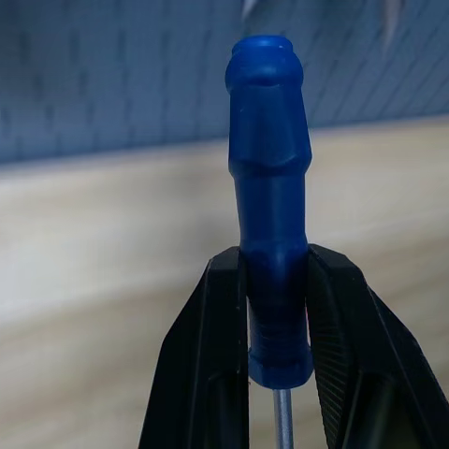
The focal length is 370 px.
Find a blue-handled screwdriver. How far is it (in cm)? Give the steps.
Pixel: (268, 187)
Edge pixels: (241, 243), (306, 240)
Apparent size = √((306 - 241)² + (243 - 240)²) = 65 px
True size ≈ 1.7 cm
Distance = focal length × true size / apparent size = 370 × 1.7 / 65 = 9.7 cm
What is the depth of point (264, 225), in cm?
9.1
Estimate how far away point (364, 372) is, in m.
0.060
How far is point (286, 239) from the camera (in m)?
0.091
